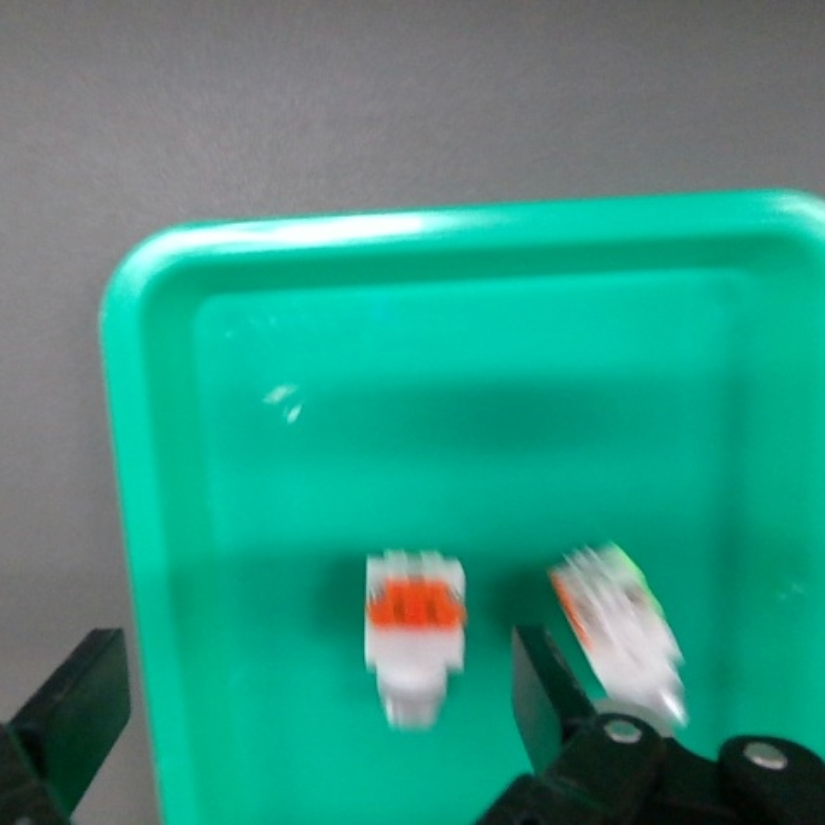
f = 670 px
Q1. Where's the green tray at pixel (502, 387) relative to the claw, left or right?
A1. Right

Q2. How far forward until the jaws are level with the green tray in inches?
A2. 4 in

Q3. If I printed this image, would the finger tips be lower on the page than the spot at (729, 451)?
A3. Yes

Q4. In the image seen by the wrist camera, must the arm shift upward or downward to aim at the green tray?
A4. Up

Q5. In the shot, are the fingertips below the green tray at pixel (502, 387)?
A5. Yes

